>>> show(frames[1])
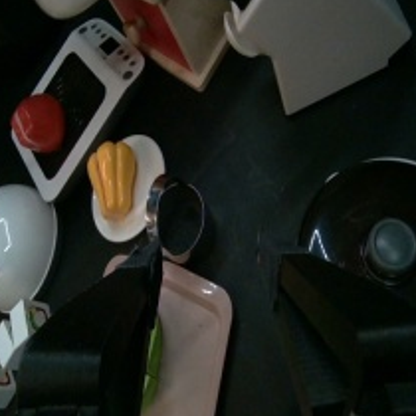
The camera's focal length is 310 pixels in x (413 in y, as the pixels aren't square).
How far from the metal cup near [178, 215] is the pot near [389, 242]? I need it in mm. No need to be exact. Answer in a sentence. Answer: I get 192 mm.
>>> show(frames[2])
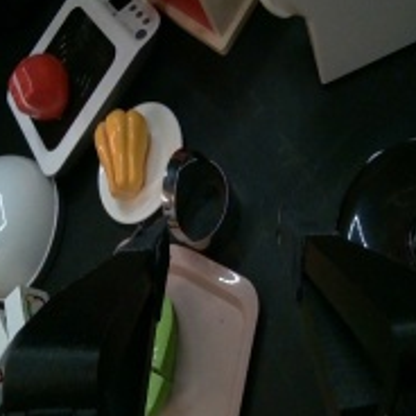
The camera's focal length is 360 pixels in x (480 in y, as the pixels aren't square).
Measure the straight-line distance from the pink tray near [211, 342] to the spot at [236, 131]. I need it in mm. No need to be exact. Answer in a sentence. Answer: That's roughly 149 mm.
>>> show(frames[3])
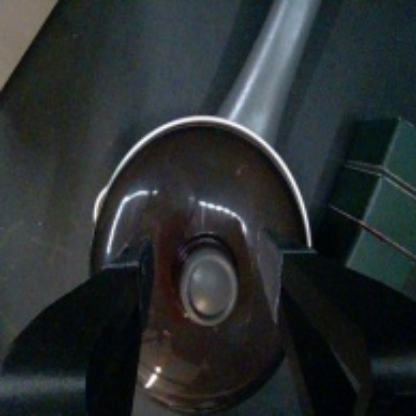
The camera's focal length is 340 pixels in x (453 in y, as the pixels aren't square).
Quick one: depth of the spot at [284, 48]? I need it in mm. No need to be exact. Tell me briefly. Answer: 189 mm.
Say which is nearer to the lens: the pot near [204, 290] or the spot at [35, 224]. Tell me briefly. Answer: Should be the pot near [204, 290].
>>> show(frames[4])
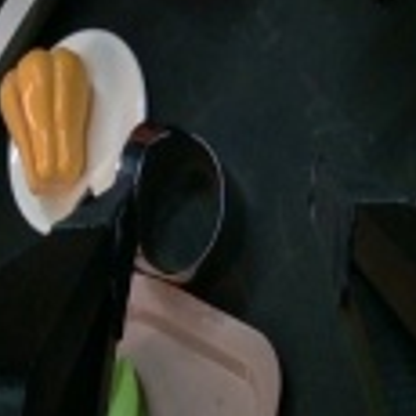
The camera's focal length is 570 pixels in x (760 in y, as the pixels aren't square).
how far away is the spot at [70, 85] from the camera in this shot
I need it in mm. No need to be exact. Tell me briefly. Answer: 321 mm or so.
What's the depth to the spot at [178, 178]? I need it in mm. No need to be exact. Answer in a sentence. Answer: It's roughly 317 mm from the lens.
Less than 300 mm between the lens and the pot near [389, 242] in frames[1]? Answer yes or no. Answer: Yes.
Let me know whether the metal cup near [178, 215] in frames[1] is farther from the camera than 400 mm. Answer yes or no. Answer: No.
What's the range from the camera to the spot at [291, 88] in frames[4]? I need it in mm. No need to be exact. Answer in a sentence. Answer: It's about 313 mm away.
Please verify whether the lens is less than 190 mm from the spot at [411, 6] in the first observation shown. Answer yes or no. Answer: No.
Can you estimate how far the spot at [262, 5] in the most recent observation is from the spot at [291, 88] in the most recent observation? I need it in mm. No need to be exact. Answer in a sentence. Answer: I'd say 46 mm.
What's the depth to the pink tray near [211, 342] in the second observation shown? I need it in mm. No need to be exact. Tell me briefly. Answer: 293 mm.
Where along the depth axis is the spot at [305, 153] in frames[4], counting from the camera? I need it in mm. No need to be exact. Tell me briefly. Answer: 302 mm from the camera.
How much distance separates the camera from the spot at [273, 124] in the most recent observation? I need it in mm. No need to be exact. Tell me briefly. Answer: Maybe 314 mm.
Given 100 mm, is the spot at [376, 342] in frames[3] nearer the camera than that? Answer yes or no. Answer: Yes.
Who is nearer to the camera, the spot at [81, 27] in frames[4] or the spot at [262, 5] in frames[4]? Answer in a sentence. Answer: The nearer one is the spot at [262, 5] in frames[4].
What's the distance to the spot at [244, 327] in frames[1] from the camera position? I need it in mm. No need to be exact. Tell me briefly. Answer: Depth: 277 mm.
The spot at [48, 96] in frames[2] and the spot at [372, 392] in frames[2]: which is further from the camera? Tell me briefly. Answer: Probably the spot at [48, 96] in frames[2].
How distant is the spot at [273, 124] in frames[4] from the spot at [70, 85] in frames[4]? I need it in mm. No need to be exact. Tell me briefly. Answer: Estimated: 116 mm.
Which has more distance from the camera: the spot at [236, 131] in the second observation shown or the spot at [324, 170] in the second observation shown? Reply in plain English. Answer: The spot at [236, 131] in the second observation shown, I'd say.
